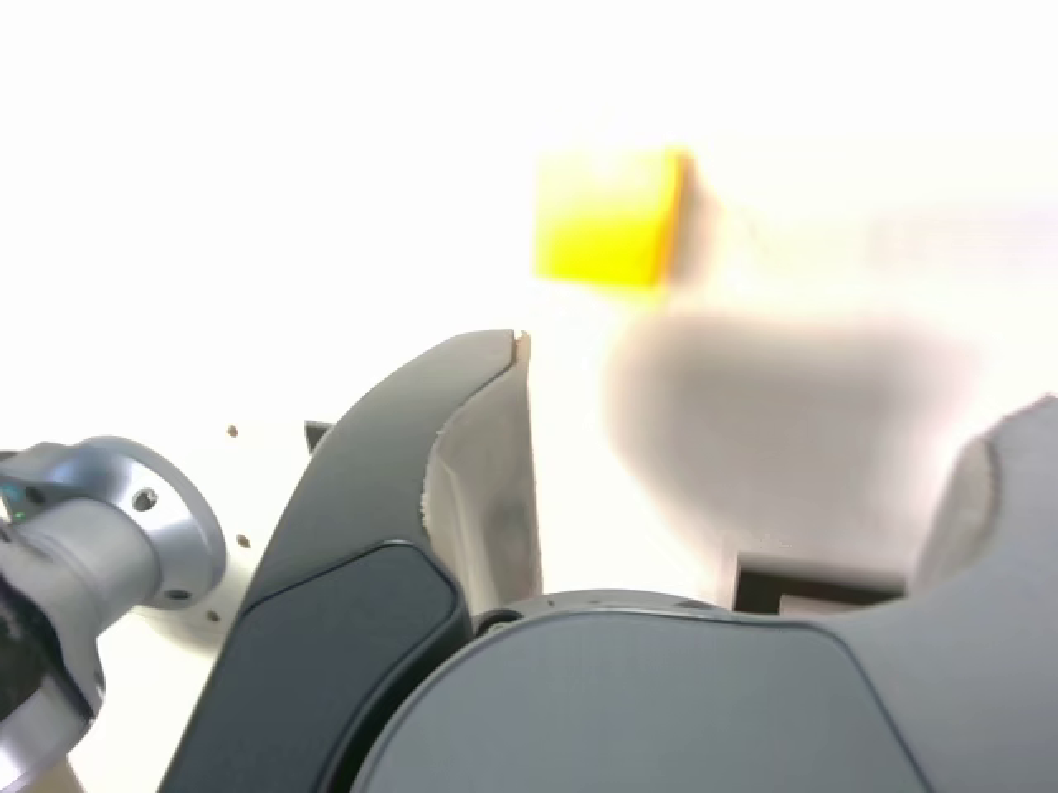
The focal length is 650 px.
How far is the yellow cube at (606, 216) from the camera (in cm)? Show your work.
Actual span ≈ 3.8 cm
Endpoints: (538, 214), (677, 219)
Apparent span = √((677 - 538)² + (219 - 214)²) = 139 px
Distance from the camera = focal length · actual span / apparent span = 650 · 3.8 / 139 = 17.8 cm
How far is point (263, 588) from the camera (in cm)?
7.1
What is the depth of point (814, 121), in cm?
18.9
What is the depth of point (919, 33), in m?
0.173
